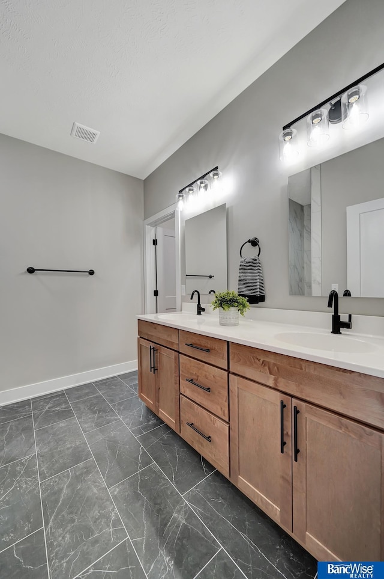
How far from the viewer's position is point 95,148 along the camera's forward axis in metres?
2.48

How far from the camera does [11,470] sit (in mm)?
1394

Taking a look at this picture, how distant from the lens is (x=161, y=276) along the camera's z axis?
3.29 meters

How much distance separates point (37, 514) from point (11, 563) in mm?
198

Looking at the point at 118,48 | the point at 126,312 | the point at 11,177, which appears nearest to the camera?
the point at 118,48

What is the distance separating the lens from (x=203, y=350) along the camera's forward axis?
1288 millimetres

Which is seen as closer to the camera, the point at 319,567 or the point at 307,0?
the point at 319,567

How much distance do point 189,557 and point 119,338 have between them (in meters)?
2.32

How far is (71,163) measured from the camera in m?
2.62

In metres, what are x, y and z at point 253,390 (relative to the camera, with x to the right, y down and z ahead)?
(0.27, 0.45, 1.02)

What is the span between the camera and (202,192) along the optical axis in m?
2.12

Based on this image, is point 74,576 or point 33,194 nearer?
point 74,576

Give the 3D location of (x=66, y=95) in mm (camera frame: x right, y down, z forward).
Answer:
(-986, -1522, 1800)

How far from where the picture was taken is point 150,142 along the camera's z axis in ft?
7.88

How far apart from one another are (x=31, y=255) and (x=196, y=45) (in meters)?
2.27

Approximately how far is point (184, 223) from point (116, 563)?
2.34 metres

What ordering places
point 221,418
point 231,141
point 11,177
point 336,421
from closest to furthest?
point 336,421 → point 221,418 → point 231,141 → point 11,177

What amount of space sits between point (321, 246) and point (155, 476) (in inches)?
63.8

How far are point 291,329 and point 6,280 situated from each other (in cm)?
259

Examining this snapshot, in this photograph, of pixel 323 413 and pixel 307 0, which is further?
pixel 307 0

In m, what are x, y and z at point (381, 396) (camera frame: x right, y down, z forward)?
(0.54, 0.31, 0.65)

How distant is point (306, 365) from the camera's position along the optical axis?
2.70 feet

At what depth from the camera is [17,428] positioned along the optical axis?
72.2 inches
